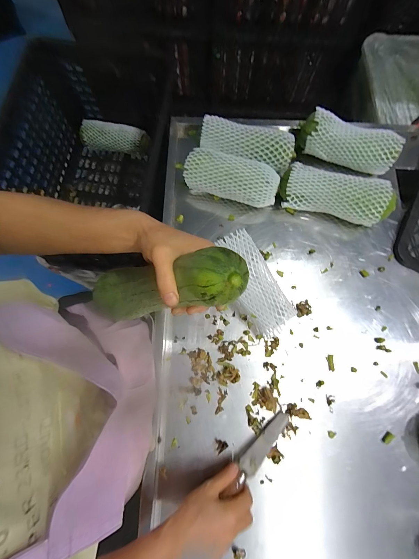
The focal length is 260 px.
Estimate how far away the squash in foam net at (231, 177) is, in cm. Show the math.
Edge pixels: (183, 167), (278, 187)
Physical span: about 19.6 cm
Span in pixels = sqrt((278 - 183)^2 + (187 - 167)^2) = 97 px
Distance = focal length * physical span / span in pixels = 260 * 19.6 / 97 = 52.5 cm
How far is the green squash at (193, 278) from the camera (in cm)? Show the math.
Edge pixels: (93, 304), (248, 269)
Physical span: about 17.9 cm
Span in pixels = sqrt((248 - 93)^2 + (304 - 269)^2) = 159 px
Distance = focal length * physical span / span in pixels = 260 * 17.9 / 159 = 29.3 cm
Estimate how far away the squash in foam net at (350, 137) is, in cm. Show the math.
Edge pixels: (301, 125), (399, 156)
Physical span: about 20.8 cm
Span in pixels = sqrt((399 - 301)^2 + (156 - 125)^2) = 103 px
Distance = focal length * physical span / span in pixels = 260 * 20.8 / 103 = 52.5 cm
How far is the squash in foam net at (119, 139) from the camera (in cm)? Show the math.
Edge pixels: (80, 132), (149, 143)
Physical span: about 21.7 cm
Span in pixels = sqrt((149 - 80)^2 + (143 - 132)^2) = 70 px
Distance = focal length * physical span / span in pixels = 260 * 21.7 / 70 = 80.6 cm
